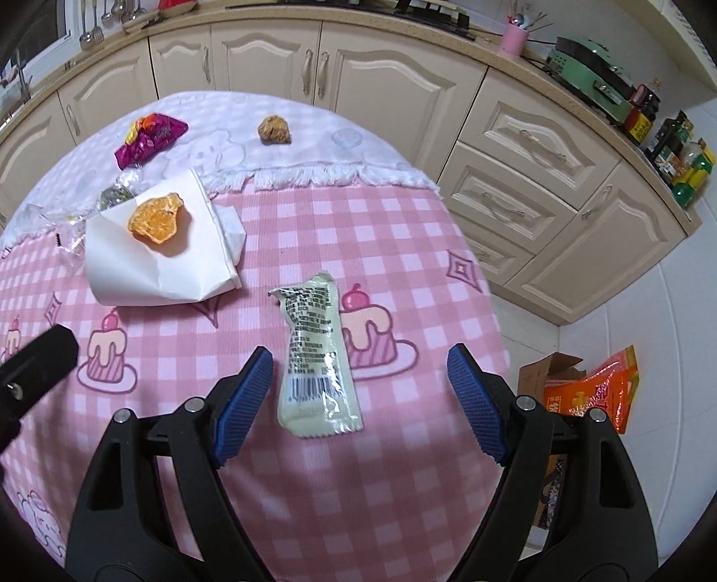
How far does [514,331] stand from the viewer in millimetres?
984

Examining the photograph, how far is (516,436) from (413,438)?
0.066 metres

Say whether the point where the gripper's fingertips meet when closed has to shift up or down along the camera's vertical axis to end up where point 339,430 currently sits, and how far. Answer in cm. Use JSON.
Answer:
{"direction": "down", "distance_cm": 3.5}

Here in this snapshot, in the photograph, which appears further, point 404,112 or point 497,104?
point 404,112

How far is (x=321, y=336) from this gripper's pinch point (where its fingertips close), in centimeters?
2.1

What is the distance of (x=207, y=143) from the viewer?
7.93 inches

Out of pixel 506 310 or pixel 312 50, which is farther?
pixel 506 310

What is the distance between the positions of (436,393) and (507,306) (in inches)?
42.26

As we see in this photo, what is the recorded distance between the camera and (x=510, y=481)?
0.044 m

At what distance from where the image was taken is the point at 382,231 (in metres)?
0.177

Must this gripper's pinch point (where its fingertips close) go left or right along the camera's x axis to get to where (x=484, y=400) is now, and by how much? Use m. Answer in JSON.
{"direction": "right", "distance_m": 0.040}

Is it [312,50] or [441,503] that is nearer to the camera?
[441,503]

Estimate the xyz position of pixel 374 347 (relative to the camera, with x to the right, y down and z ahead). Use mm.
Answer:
(7, 36, 138)

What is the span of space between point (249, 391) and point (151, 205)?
0.405ft

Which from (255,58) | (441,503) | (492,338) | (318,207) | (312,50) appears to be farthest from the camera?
(255,58)

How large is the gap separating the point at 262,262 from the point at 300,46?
0.709 metres

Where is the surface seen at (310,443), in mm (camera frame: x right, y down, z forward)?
(-23, 77, 108)

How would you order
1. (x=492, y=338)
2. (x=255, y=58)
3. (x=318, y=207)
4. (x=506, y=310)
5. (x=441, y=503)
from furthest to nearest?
1. (x=506, y=310)
2. (x=255, y=58)
3. (x=318, y=207)
4. (x=492, y=338)
5. (x=441, y=503)

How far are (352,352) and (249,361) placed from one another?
5.4 centimetres

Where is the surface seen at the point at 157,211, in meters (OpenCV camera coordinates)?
(-0.116, -0.036, 0.123)

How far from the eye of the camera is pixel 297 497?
9.3 cm

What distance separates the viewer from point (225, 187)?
175 mm

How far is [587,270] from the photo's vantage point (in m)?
0.719

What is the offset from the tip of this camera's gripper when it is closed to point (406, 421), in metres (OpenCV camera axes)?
(0.021, 0.035, -0.009)

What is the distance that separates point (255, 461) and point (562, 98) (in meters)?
0.749

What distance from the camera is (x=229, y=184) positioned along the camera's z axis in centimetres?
17.7

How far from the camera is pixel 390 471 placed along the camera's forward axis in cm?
10.6
